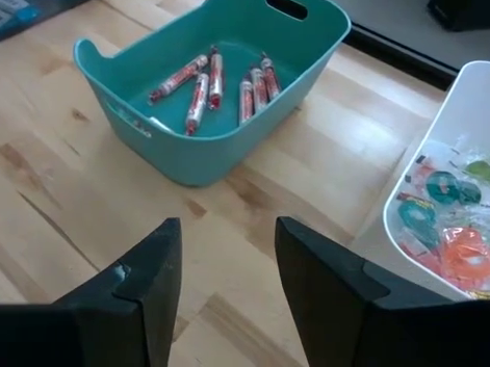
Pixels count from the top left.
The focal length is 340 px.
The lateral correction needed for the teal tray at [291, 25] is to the right.
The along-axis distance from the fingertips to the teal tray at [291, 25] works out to 0.257 metres.
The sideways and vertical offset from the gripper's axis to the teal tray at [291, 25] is 0.071 metres to the right and 0.078 metres up.
